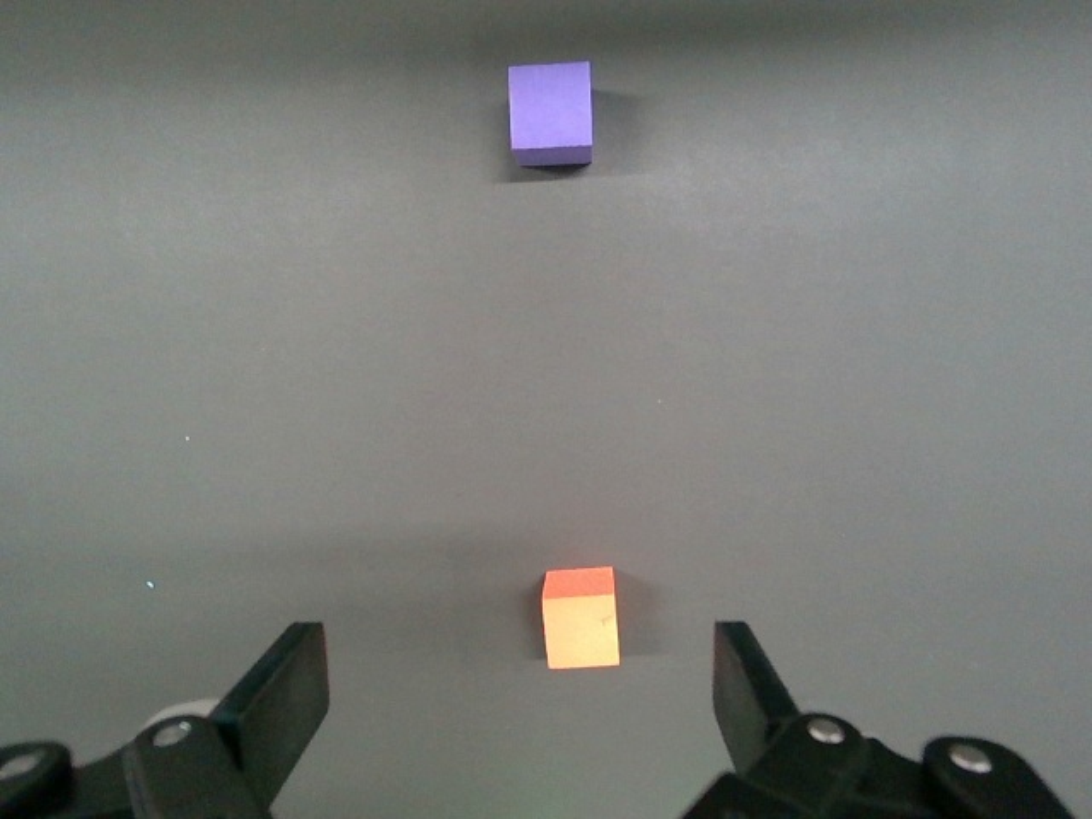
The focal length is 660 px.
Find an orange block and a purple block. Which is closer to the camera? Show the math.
Orange block: at (577, 596), depth ≈ 54.7 cm
Purple block: at (548, 94), depth ≈ 49.1 cm
Comparison: 49.1 < 54.7
Closer to the camera: purple block
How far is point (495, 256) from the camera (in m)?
0.566
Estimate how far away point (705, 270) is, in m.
0.558
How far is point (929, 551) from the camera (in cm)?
57.9
